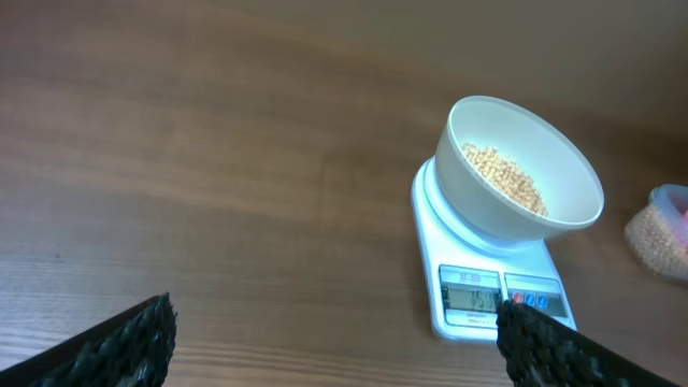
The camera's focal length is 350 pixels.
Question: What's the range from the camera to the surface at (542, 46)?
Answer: 61.3 cm.

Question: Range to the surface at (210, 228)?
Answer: 30.4 cm.

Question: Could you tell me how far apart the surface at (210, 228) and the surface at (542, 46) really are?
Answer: 63.2 cm.

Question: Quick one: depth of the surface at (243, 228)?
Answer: 31.3 cm.

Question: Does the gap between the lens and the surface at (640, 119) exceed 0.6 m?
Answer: Yep.

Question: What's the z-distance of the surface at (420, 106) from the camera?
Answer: 52.6 cm.

